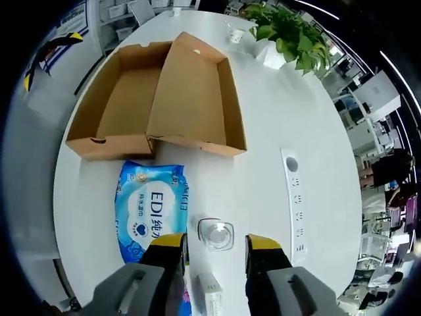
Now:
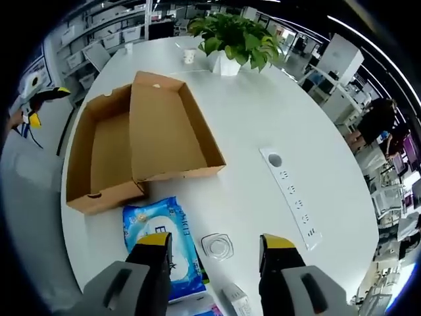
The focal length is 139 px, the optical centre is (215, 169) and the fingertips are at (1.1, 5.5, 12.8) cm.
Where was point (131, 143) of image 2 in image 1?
[155, 98]
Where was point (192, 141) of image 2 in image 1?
[218, 116]
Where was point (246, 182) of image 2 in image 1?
[258, 175]
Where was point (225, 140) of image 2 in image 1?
[250, 127]
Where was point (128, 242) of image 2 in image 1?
[118, 199]
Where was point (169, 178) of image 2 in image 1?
[184, 144]
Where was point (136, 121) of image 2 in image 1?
[166, 78]
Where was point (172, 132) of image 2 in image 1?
[201, 100]
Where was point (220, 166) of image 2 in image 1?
[241, 150]
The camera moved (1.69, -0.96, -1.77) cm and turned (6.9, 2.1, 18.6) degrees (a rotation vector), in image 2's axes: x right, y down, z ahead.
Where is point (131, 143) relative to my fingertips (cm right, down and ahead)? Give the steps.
In image 1: (155, 98)
Lens distortion: too large to triangulate
Estimated depth ~ 19.2 cm
Right of the camera ~ -13.5 cm
Down from the camera ~ -4.1 cm
Offset = (right, down, depth) - fingertips = (-13.5, -4.1, 19.2) - (1.1, 5.5, 12.8) = (-14.6, -9.6, 6.4) cm
Between the fingers? no
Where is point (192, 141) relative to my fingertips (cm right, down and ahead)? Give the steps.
In image 1: (218, 116)
Lens distortion: small
Without the rotation = (218, 116) rotated by (-6.9, -2.1, -18.6) degrees = (199, 137)
Shift in x = 199 - 192 = 7 px, too small to triangulate
Estimated depth ~ 29.9 cm
Right of the camera ~ -5.1 cm
Down from the camera ~ -6.2 cm
Offset = (right, down, depth) - fingertips = (-5.1, -6.2, 29.9) - (1.1, 5.5, 12.8) = (-6.2, -11.7, 17.1) cm
Between the fingers? no
